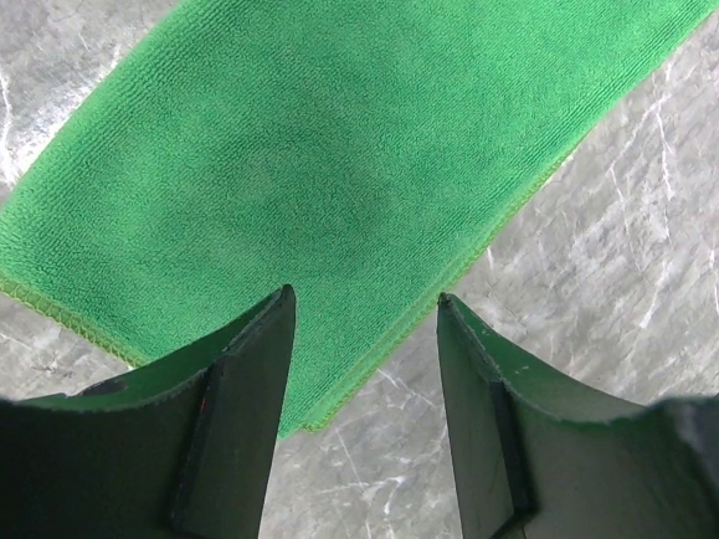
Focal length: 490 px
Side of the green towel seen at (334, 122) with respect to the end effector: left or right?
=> left
